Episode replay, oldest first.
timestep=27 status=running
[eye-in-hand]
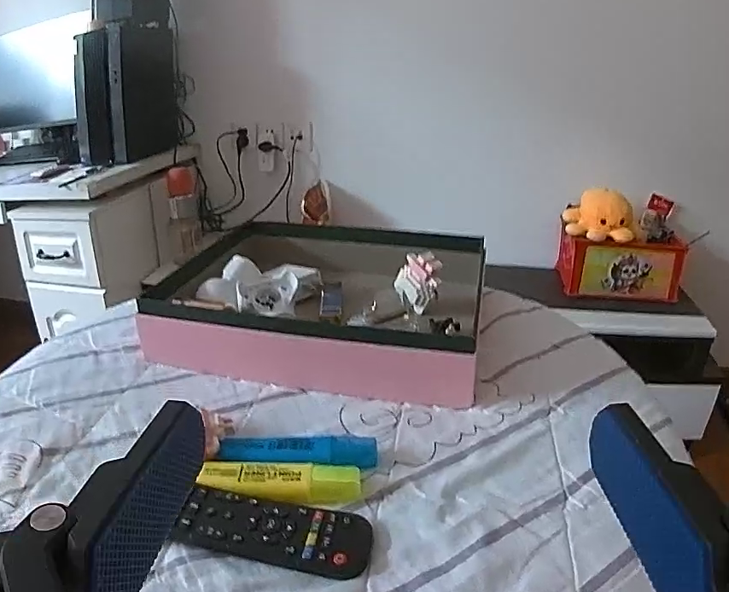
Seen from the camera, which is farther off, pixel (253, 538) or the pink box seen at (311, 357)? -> The pink box seen at (311, 357) is more distant.
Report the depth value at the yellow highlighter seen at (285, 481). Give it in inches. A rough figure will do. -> Around 11 inches.
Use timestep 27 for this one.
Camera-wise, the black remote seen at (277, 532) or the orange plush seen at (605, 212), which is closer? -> The closer one is the black remote.
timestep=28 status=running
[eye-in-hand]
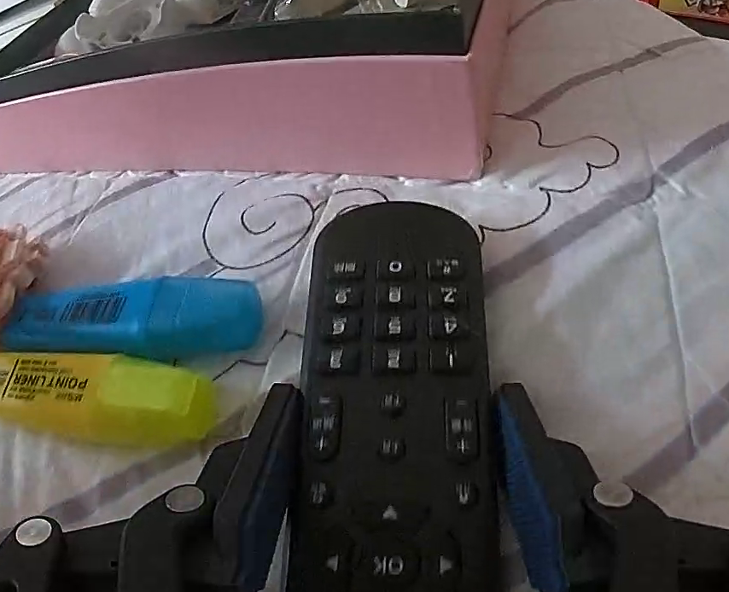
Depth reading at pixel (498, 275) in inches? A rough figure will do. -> It's roughly 6 inches from the lens.
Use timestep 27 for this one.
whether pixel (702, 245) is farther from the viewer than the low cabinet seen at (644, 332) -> Yep.
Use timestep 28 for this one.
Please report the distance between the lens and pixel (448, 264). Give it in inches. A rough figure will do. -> Roughly 5 inches from the viewpoint.
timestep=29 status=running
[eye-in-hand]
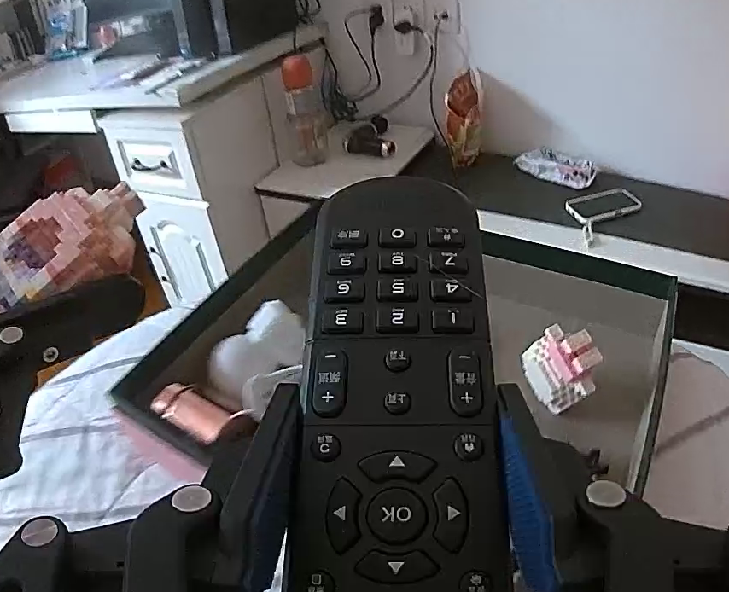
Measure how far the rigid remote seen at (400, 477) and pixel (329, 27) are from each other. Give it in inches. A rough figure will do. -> 53 inches or so.
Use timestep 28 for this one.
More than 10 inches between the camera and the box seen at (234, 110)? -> Nope.
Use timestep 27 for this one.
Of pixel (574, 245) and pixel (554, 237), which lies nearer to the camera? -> Pretty sure it's pixel (574, 245).
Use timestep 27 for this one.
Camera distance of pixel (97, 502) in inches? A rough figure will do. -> Roughly 3 inches.
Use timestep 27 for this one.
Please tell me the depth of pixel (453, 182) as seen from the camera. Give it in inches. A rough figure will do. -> 56 inches or so.
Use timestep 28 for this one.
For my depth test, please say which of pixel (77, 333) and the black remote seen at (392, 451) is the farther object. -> I think pixel (77, 333).
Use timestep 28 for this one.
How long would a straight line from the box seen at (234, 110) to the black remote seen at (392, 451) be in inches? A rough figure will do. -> Around 5 inches.
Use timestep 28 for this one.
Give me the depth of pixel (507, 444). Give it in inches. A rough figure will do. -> Looks like 4 inches.
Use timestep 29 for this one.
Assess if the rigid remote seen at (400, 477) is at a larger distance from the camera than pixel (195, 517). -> Yep.
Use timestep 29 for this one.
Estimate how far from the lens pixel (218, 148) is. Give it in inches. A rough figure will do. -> The depth is 41 inches.
